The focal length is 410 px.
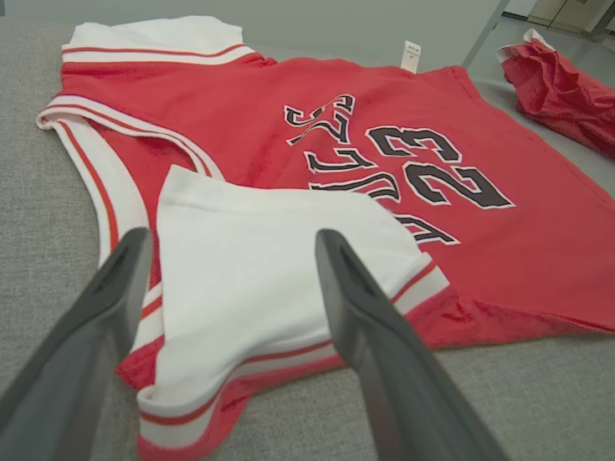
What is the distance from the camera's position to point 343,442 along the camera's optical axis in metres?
0.16

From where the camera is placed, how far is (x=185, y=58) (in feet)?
0.93

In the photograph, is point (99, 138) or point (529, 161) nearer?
point (99, 138)

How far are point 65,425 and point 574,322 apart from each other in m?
0.26

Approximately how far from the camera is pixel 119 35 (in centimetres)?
26.2

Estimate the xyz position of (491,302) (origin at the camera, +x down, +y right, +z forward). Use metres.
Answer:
(0.035, 0.089, 0.225)

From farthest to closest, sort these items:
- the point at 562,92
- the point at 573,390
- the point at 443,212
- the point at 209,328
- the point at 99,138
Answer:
the point at 562,92
the point at 443,212
the point at 573,390
the point at 99,138
the point at 209,328

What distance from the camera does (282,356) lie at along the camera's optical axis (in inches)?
5.51

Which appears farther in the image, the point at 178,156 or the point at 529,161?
the point at 529,161

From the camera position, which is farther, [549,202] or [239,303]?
[549,202]

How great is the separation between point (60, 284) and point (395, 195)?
0.19 m

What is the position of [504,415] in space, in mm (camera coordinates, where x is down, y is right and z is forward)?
(83, 87, 205)

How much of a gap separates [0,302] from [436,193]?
249 mm

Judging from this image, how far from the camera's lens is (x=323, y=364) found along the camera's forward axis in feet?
0.52

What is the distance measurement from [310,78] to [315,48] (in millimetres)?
499

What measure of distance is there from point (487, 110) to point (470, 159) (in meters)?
0.14

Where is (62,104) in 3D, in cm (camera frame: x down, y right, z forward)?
(-6.9, -13.0, 19.6)

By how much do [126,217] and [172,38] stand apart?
194 mm

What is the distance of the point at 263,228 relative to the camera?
0.18m

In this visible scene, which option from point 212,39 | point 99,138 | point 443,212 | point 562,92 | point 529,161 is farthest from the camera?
point 562,92

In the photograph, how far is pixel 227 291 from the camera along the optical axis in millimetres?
151

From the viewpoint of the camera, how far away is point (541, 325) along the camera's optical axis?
0.768 feet

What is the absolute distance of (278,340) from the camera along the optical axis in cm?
13.5
